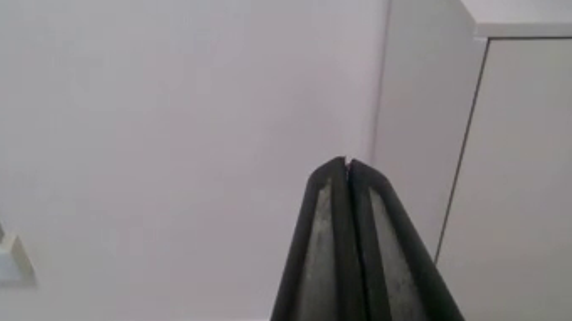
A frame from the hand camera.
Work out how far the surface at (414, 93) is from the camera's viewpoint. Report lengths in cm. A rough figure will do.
57 cm
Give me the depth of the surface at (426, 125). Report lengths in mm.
530 mm
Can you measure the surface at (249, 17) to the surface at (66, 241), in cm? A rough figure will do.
49 cm
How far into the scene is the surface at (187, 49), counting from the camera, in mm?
720 mm
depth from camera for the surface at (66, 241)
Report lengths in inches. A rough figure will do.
36 in
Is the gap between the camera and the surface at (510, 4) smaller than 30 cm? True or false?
False
